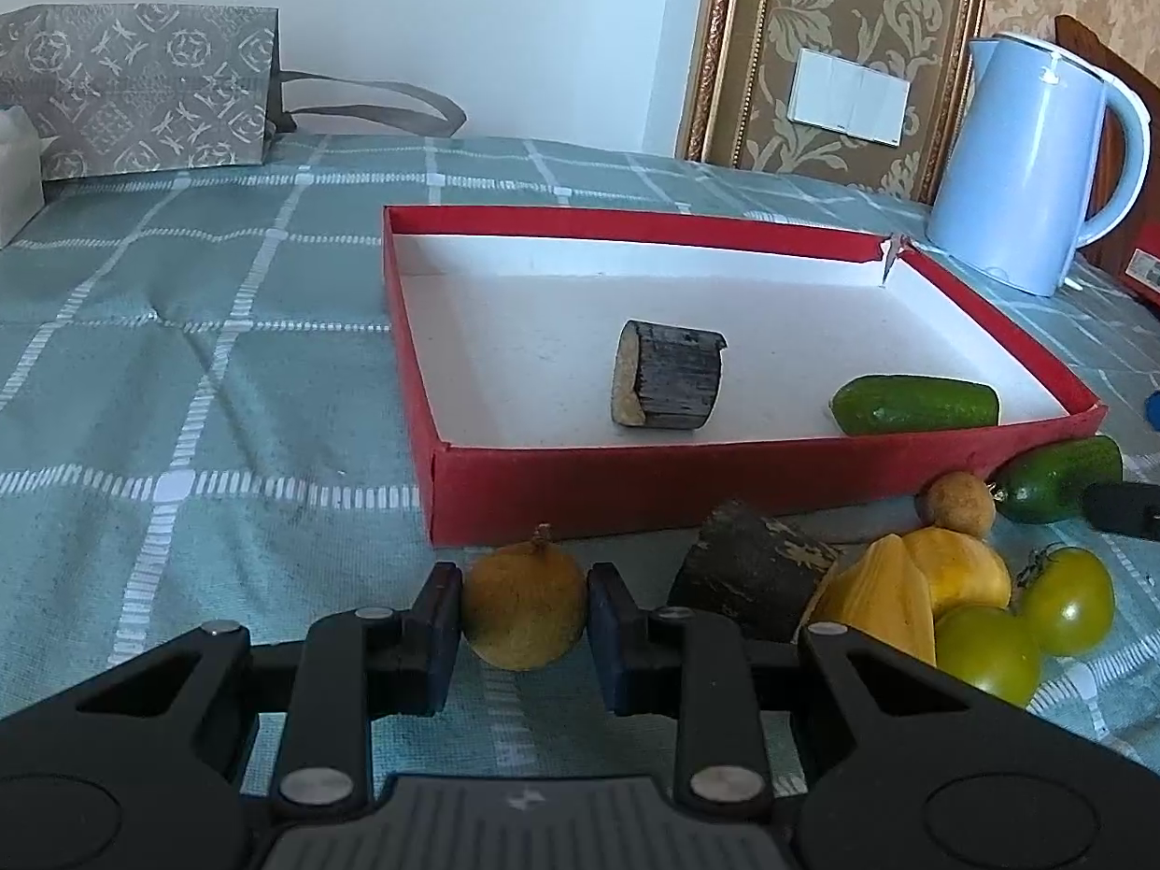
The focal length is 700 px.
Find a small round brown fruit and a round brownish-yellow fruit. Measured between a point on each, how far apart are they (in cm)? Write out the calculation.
Small round brown fruit: pixel (954, 506), depth ≈ 20.4 cm
Round brownish-yellow fruit: pixel (525, 606), depth ≈ 13.8 cm
Difference in the image plane ≈ 14.7 cm
Depth difference = 20.4 - 13.8 = 6.6 cm
Straight-line distance = √(difference in the image plane² + depth difference²) = √(14.7² + 6.6²) = 16.1 cm
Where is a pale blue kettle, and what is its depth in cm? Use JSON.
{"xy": [1025, 164], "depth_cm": 48.1}
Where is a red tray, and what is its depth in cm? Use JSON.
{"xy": [624, 488], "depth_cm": 18.5}
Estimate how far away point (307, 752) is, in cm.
6.5
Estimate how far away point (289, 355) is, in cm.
26.0
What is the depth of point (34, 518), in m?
0.169
